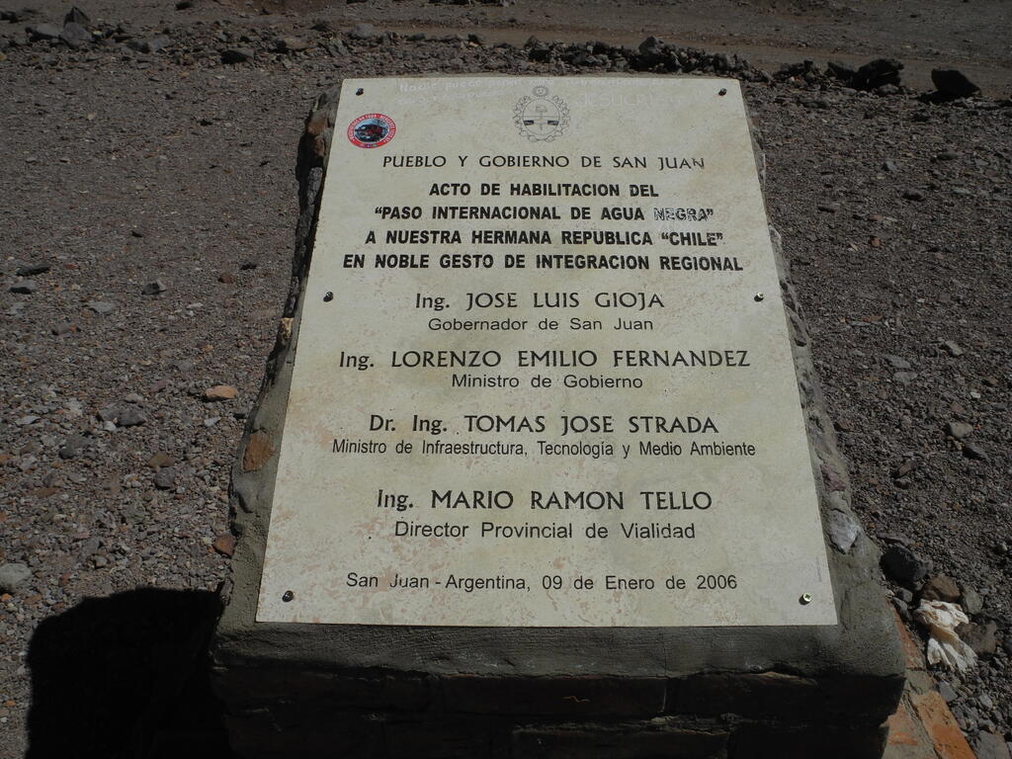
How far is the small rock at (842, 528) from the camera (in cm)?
104.7
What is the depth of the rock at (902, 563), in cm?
195.4
